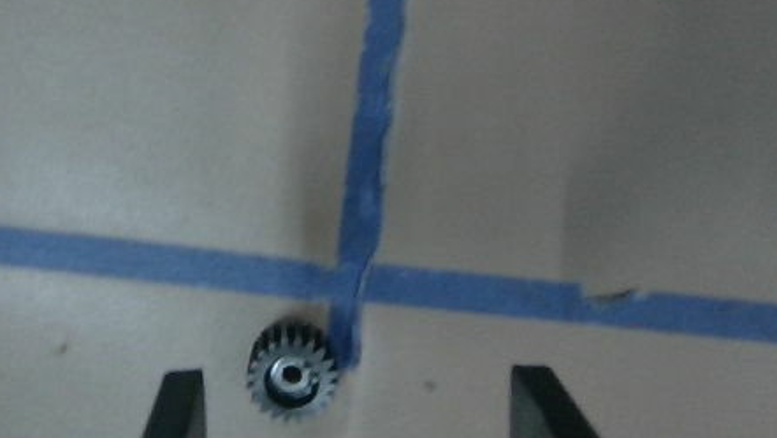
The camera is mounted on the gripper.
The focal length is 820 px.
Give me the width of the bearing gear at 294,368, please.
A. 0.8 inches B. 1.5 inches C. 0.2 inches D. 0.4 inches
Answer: A
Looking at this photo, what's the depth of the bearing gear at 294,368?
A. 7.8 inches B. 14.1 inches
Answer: A
